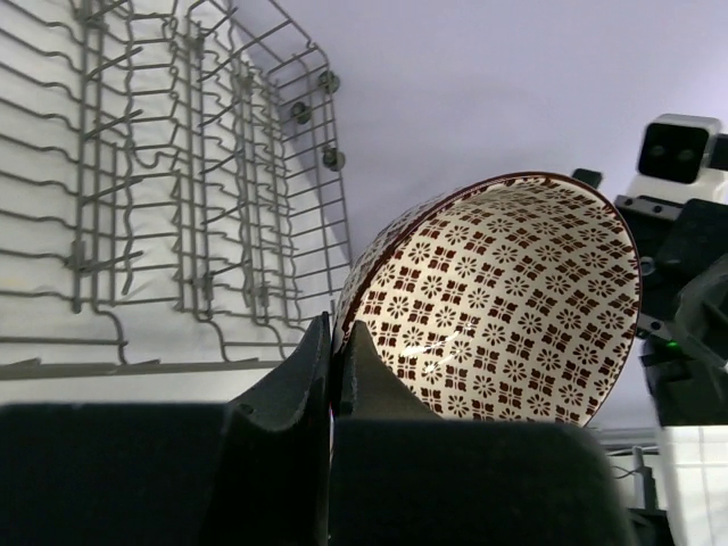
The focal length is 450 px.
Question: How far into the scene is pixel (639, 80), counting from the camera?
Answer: About 52.6 centimeters.

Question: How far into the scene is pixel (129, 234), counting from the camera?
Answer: About 39.5 centimeters.

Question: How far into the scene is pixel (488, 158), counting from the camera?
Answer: About 62.8 centimeters.

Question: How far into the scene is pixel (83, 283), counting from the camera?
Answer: About 35.0 centimeters.

